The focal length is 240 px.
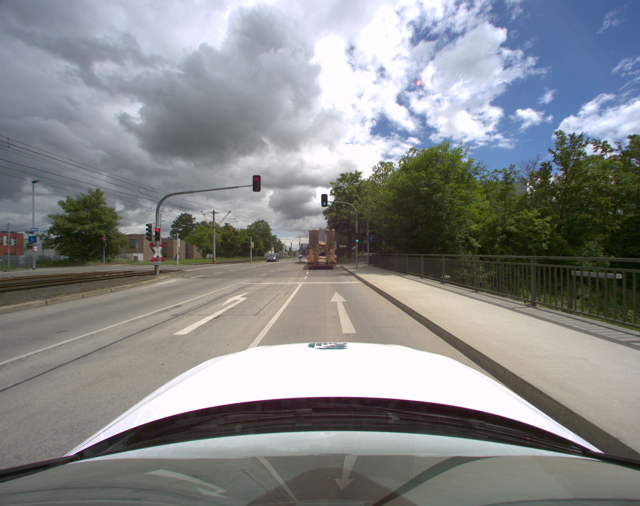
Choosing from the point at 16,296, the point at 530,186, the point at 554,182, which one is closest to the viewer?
the point at 16,296

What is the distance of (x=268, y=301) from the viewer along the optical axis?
7791 millimetres

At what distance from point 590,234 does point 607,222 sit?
344 centimetres

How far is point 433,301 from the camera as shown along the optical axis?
6517 mm

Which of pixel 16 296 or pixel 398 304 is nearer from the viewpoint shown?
pixel 398 304

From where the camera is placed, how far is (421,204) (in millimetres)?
16106

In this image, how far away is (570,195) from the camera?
804 inches

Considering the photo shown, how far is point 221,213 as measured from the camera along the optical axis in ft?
111

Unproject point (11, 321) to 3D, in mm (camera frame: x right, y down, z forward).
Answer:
(-7567, 1678, 5799)

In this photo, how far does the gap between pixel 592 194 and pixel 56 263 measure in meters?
53.0

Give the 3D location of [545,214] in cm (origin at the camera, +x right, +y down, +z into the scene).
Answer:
(1633, -271, 1772)

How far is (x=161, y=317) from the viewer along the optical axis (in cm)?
591

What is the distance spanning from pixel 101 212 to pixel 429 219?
125ft

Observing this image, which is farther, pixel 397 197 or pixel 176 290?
pixel 397 197

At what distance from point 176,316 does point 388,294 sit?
6068mm

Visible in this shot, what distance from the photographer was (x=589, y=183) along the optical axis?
673 inches

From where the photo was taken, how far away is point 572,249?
17191mm

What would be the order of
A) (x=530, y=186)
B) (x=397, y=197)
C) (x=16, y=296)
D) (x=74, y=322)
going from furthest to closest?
1. (x=530, y=186)
2. (x=397, y=197)
3. (x=16, y=296)
4. (x=74, y=322)

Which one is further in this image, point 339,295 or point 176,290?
point 176,290

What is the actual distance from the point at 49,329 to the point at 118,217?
34848 mm

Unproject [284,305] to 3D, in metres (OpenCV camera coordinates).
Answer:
(-1.17, 1.56, 6.96)

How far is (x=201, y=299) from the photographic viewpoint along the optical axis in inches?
326

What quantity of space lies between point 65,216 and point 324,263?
31.0m
